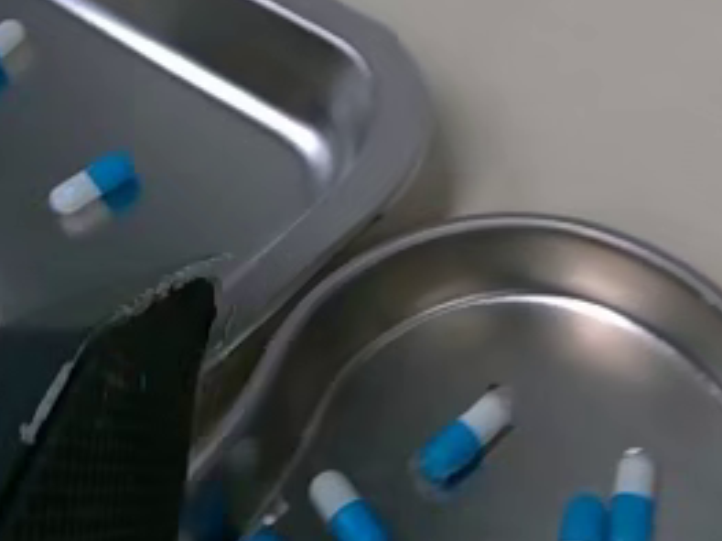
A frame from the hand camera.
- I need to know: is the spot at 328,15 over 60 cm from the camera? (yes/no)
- no
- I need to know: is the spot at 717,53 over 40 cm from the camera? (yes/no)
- no
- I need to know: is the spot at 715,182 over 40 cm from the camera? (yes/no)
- no
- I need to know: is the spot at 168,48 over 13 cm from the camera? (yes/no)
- yes
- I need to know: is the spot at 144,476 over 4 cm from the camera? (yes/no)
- yes
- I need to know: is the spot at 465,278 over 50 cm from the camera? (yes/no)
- no
